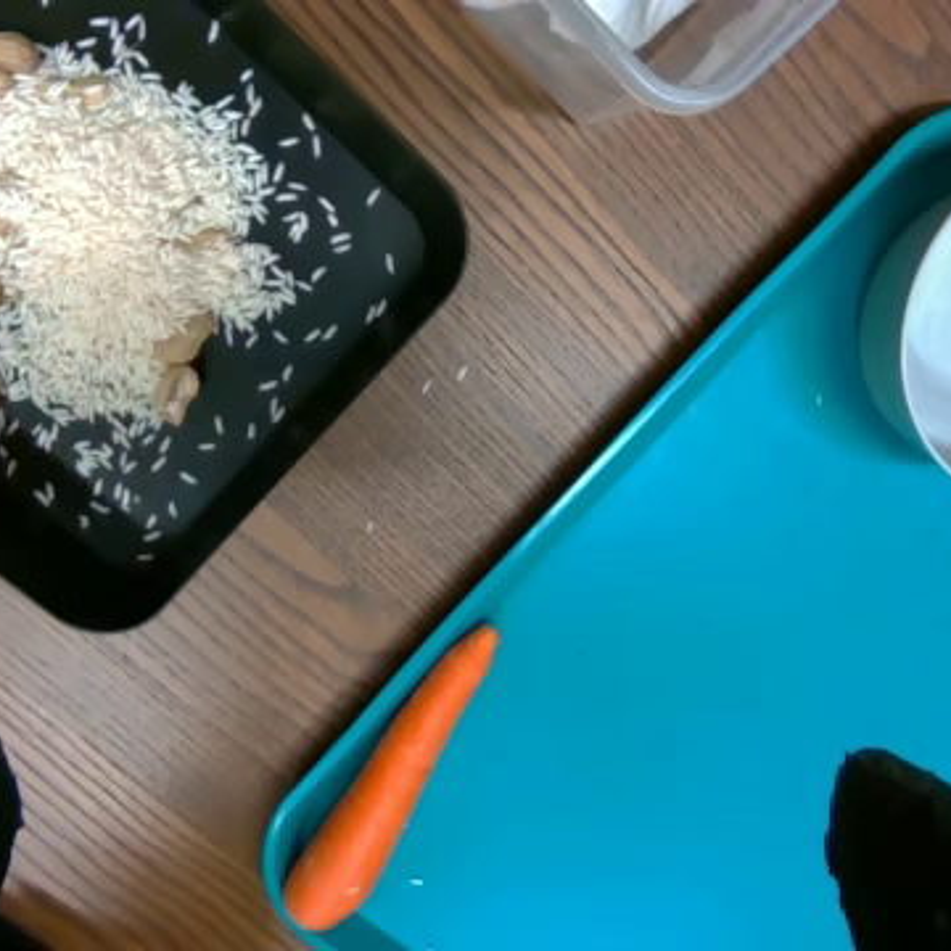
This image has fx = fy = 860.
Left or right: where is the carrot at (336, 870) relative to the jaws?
left

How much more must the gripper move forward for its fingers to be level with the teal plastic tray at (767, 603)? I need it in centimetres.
21.2

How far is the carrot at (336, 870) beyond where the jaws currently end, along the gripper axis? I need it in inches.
6.0

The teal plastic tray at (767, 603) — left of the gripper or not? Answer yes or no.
No

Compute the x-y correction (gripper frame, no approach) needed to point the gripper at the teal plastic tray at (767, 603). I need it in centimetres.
13.6 to the right, 12.3 down

